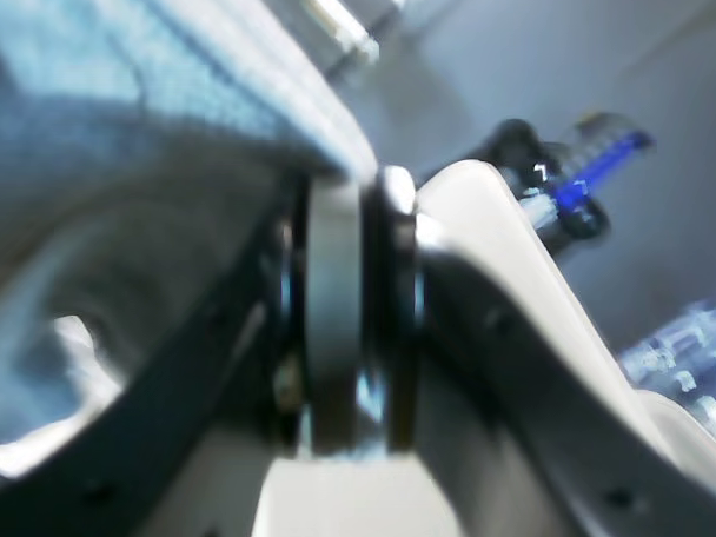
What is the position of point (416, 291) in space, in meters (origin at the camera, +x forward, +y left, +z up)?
(0.090, -0.008, -0.003)

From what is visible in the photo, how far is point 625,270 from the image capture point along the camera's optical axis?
2.749 meters

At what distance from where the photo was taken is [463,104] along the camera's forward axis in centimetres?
261.1

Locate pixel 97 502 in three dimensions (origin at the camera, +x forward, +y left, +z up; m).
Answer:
(0.056, 0.023, -0.020)

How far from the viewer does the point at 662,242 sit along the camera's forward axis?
268.4 centimetres

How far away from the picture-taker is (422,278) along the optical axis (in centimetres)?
9.1

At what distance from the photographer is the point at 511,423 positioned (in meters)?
0.066

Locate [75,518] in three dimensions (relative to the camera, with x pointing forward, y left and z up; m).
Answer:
(0.054, 0.024, -0.021)

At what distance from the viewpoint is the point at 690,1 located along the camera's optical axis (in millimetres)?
2355

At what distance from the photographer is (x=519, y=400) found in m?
0.068

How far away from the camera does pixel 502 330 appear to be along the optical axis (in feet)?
0.258

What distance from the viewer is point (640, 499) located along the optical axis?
0.186 feet
